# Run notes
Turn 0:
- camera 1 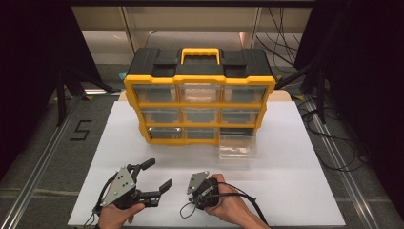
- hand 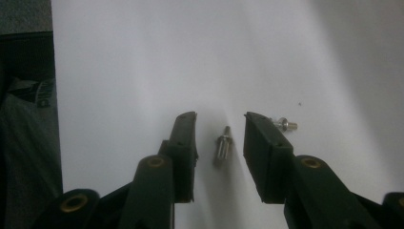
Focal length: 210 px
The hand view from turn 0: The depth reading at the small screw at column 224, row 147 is 120 mm.
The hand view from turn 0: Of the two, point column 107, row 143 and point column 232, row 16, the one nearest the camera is point column 107, row 143.
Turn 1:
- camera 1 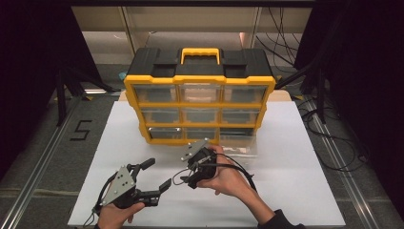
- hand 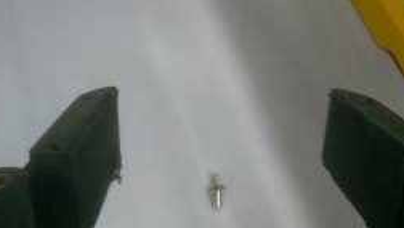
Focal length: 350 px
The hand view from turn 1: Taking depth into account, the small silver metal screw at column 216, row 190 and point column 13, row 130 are 114 mm apart.
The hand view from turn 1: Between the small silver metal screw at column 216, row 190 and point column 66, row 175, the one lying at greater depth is the small silver metal screw at column 216, row 190.
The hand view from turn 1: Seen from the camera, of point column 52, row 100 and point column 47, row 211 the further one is point column 52, row 100.
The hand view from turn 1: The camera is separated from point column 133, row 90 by 199 mm.
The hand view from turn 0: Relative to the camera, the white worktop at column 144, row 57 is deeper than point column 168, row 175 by 69 mm.
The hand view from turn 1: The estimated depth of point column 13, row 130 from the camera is 185 mm.
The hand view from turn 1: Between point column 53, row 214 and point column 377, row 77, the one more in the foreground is point column 53, row 214.
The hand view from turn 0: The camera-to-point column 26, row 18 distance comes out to 807 mm.
